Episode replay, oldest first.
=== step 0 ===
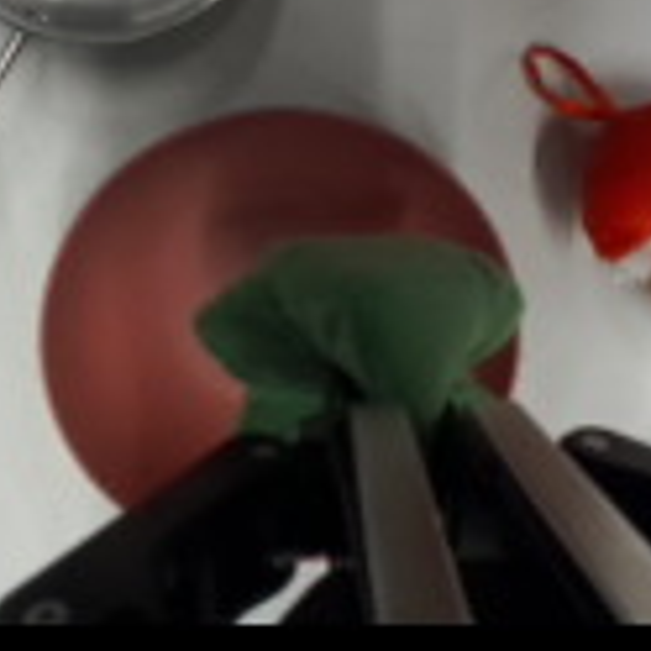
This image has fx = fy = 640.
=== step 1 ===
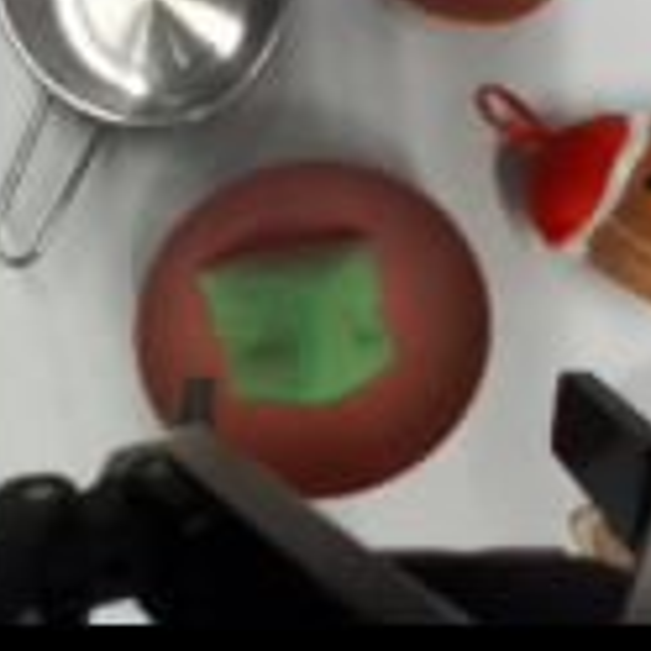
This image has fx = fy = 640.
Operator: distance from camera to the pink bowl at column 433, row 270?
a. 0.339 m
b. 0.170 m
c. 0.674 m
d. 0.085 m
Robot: a
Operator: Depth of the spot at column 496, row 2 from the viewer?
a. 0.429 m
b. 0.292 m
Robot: b
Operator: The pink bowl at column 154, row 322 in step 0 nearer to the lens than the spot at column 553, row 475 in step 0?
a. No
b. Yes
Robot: a
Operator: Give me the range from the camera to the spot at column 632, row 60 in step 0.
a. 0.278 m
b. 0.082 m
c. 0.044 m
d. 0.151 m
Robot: a
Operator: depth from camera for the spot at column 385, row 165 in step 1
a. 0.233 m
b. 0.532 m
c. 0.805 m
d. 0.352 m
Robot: d
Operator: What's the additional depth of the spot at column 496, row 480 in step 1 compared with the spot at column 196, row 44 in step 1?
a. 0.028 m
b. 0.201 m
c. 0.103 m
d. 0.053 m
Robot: c
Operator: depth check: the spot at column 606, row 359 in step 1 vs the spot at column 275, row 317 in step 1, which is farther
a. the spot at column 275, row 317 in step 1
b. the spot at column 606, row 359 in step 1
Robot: b
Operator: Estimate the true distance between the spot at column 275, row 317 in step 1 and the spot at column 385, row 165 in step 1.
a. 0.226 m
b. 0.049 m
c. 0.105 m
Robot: c
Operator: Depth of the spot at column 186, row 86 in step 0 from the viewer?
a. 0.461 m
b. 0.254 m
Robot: b
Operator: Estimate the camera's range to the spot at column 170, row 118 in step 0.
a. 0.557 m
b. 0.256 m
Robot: b
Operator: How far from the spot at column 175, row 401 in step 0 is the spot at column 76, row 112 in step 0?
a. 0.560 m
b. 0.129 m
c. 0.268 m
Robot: b
